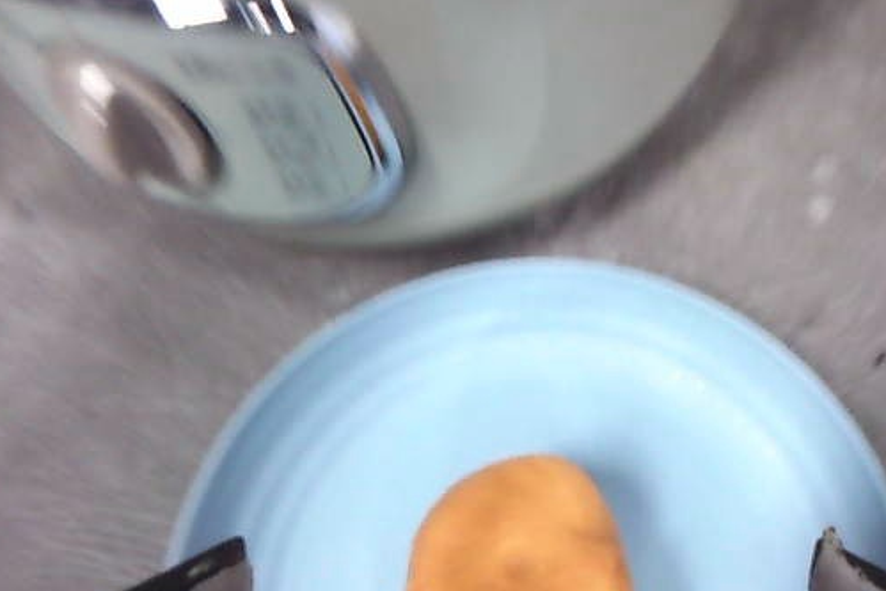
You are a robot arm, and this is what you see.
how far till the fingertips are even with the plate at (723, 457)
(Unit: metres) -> Something like 0.103 metres.
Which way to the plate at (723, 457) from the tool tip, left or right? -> My answer: right.
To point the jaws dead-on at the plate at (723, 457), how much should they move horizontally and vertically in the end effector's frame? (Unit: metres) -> Go 0.057 metres right and 0.029 metres down.
